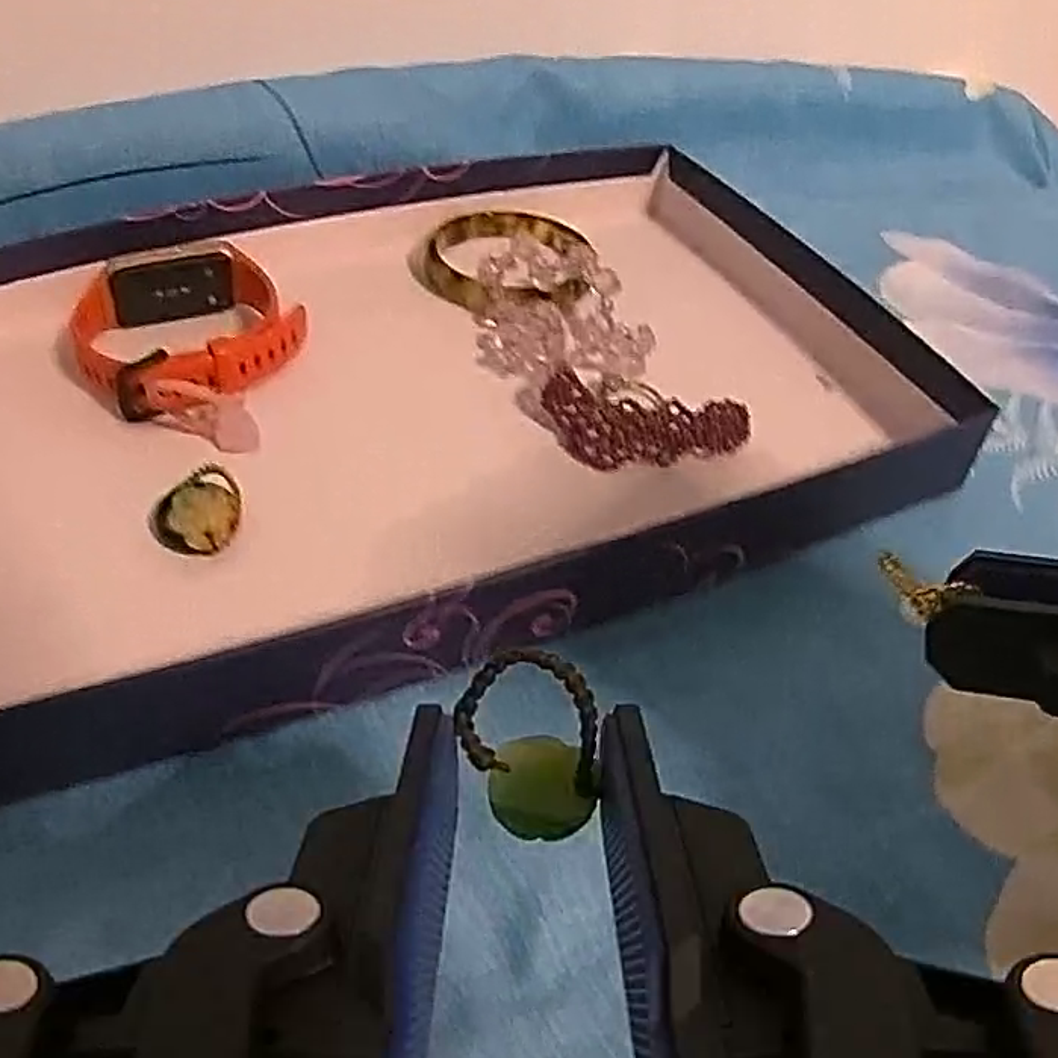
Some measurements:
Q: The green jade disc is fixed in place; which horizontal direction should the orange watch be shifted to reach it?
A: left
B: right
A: B
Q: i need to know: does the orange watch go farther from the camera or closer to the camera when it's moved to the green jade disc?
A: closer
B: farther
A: A
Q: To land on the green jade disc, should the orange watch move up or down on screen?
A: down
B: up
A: A
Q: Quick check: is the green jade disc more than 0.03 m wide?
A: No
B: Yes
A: A
